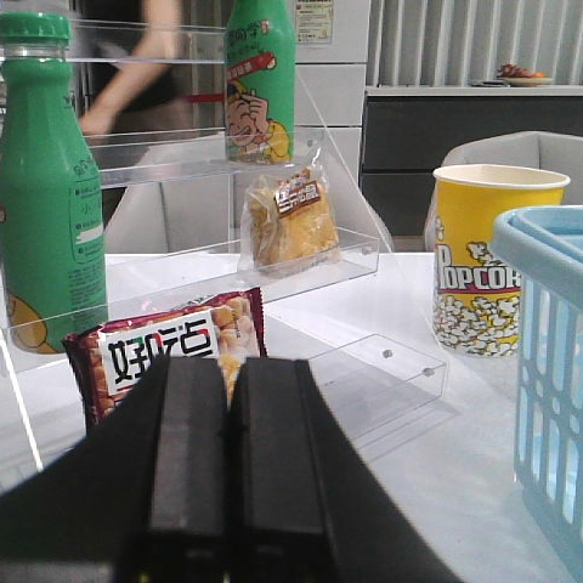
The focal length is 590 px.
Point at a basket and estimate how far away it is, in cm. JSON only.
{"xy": [561, 248], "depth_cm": 30.6}
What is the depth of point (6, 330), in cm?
36.9
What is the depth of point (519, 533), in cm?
36.9
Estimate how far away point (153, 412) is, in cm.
9.2
